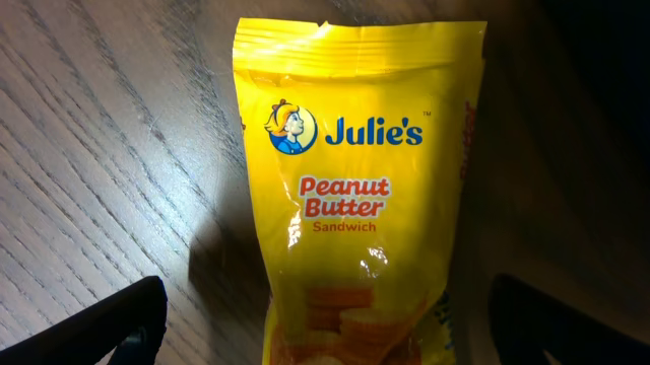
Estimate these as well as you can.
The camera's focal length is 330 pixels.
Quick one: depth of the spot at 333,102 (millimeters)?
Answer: 83 millimeters
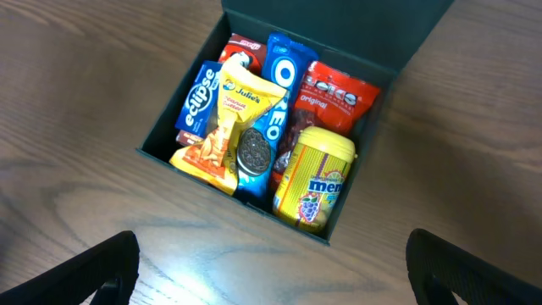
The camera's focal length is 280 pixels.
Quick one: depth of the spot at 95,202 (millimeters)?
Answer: 326 millimeters
